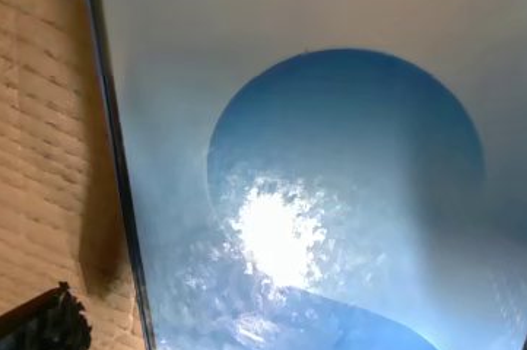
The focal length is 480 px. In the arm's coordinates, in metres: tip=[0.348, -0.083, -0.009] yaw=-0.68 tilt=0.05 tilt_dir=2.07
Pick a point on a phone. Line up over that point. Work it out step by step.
Phone: pixel (367, 41)
Spot straight below the gripper: (301, 309)
Offset right in the image: about 0.009 m
Offset up in the image: about 0.055 m
Image right, in the arm's axes = (cos(yaw), sin(yaw)) = (cos(-0.68), sin(-0.68)) = (0.778, -0.629)
Image up, in the arm's axes = (-sin(yaw), cos(yaw)) = (0.629, 0.778)
Move = offset right * image right + offset up * image up = 0.009 * (0.778, -0.629) + 0.055 * (0.629, 0.778) = (0.042, 0.037) m
Goal = tip + move = (0.348, -0.083) + (0.042, 0.037) = (0.390, -0.046) m
Length of the move = sqrt(0.042^2 + 0.037^2) = 0.056 m
Already lined up (within 0.02 m)? 0.056 >= 0.02, so no
